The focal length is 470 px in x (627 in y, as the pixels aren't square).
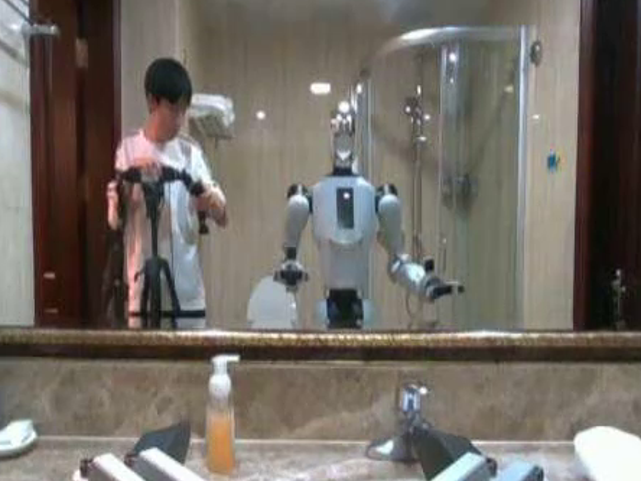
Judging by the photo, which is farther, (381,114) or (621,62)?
(381,114)

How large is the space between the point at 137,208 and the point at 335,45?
5.772 feet

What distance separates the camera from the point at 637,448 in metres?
0.75

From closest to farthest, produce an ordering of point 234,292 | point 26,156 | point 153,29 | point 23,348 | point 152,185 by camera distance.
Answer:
1. point 23,348
2. point 26,156
3. point 152,185
4. point 153,29
5. point 234,292

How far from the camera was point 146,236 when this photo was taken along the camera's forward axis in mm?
1872

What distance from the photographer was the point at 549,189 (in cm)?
242.4

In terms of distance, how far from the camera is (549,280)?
7.815 feet

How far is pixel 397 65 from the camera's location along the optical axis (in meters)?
3.06

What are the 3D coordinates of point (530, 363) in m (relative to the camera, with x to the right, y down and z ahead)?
(0.418, 0.186, 0.962)

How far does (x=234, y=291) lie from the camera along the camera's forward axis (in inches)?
117.88

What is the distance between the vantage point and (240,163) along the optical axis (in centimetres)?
306.7

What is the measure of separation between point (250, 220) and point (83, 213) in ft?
3.69

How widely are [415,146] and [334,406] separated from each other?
2357 millimetres

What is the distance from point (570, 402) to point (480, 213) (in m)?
2.22

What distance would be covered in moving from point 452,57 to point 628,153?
1025mm

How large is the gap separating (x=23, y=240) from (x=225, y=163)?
170.0 centimetres

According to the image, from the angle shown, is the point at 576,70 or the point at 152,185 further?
the point at 576,70

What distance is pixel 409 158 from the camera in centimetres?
311.5

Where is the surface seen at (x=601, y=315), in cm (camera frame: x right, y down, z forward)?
(117.9, 24.2, 206.2)

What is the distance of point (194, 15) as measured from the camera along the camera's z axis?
268.0cm

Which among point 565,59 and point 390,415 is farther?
point 565,59

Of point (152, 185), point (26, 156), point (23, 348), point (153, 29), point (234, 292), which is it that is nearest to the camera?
point (23, 348)

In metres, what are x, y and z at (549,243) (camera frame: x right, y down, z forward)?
(1.116, 0.016, 2.399)
